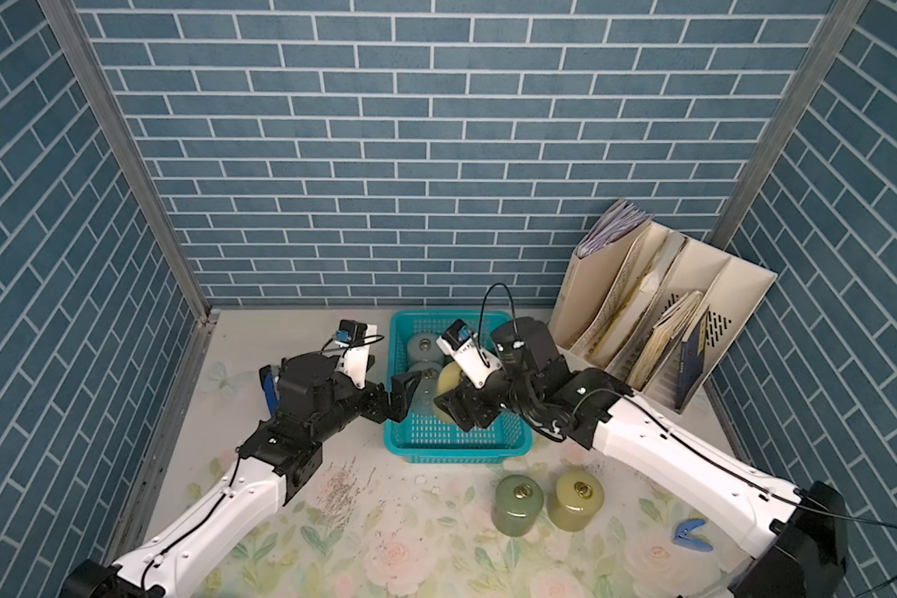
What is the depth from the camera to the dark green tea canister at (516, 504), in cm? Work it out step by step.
Opposite edges: (494, 493), (538, 515)
Real size ≈ 8.3 cm
Apparent size = √((538 - 494)² + (515 - 493)²) = 49 px
Focal length ≈ 500 px
Distance = focal length × real size / apparent size = 500 × 8.3 / 49 = 84.7 cm
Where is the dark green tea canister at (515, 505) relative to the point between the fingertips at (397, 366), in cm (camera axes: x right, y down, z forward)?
19.5, 23.3, 4.3
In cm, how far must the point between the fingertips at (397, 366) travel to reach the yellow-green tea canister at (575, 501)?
37.3
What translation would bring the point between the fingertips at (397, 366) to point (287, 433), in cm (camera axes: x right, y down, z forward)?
-13.1, 8.0, -16.4
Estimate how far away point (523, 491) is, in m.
0.837
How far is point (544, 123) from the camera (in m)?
0.925
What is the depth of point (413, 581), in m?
0.838
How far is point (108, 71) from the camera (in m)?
0.848
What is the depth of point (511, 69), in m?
0.848
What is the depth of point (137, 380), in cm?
100.1
